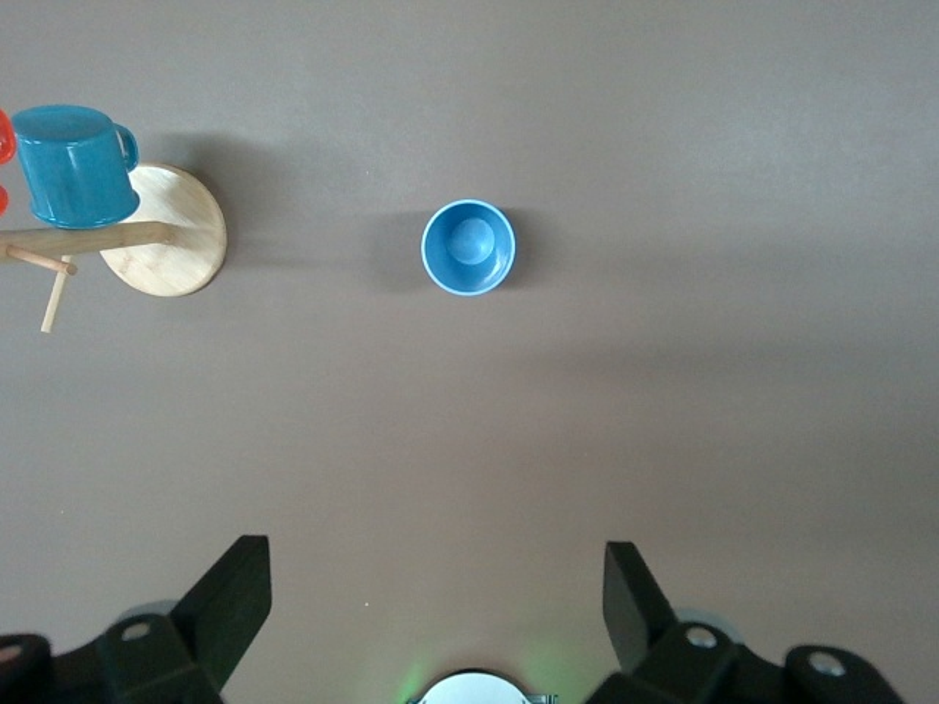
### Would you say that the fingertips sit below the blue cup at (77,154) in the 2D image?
yes

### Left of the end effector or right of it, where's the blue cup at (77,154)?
left

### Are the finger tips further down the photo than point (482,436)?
yes

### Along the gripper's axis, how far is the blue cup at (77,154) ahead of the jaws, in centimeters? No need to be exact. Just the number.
26

